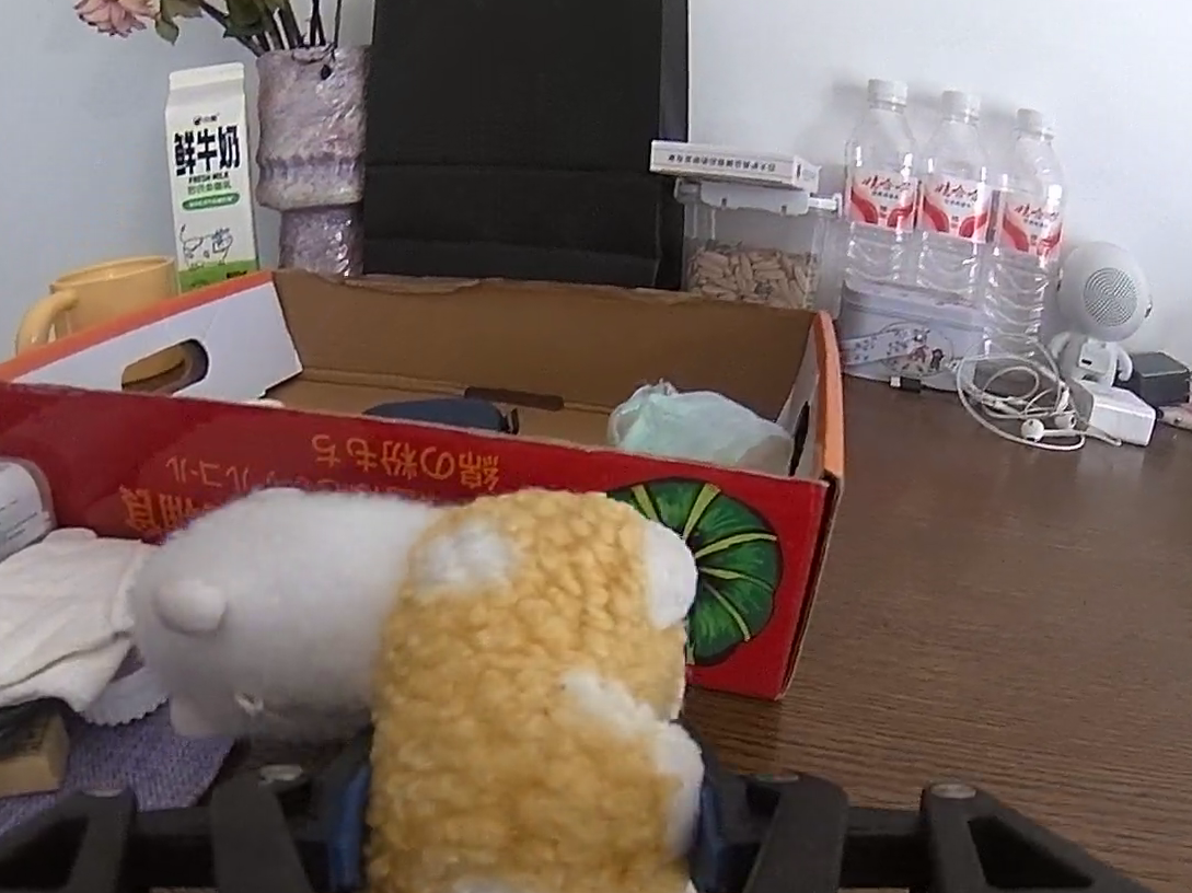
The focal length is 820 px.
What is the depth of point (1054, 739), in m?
0.208
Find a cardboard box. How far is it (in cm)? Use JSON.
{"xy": [135, 464], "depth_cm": 26.3}
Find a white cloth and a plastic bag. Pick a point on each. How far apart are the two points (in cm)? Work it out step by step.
White cloth: pixel (44, 627), depth ≈ 18.7 cm
Plastic bag: pixel (664, 420), depth ≈ 27.8 cm
Difference across the image ≈ 18.7 cm
Depth difference = 27.8 − 18.7 = 9.1 cm
Distance = √(difference across the image² + depth difference²) = √(18.7² + 9.1²) = 20.8 cm
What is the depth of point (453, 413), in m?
0.353
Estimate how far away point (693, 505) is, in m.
0.204
